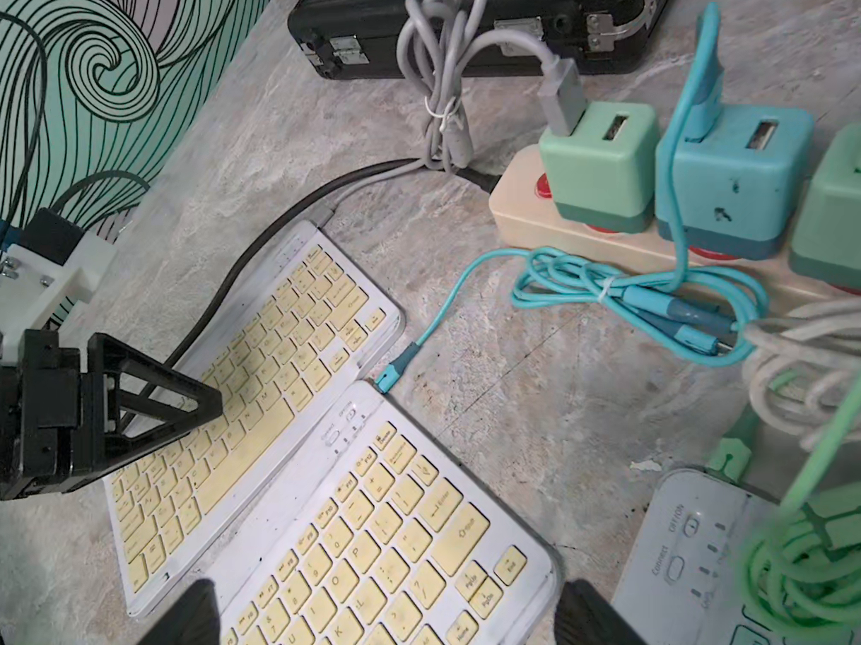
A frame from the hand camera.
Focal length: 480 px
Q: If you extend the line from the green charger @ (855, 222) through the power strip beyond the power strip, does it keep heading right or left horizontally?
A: left
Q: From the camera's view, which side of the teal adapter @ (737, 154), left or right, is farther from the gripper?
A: right
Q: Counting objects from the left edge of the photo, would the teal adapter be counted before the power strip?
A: no
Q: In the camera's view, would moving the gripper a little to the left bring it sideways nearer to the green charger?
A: no
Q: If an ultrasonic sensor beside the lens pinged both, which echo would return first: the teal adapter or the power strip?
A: the teal adapter
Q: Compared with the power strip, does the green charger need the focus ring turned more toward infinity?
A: no
